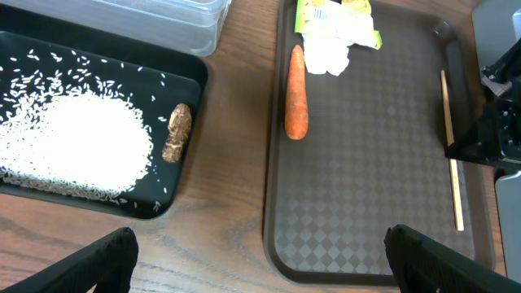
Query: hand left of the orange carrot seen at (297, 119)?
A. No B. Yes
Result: B. Yes
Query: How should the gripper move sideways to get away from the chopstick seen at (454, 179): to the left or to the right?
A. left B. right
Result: A. left
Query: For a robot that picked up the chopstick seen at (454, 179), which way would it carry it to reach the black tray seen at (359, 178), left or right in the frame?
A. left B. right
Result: A. left
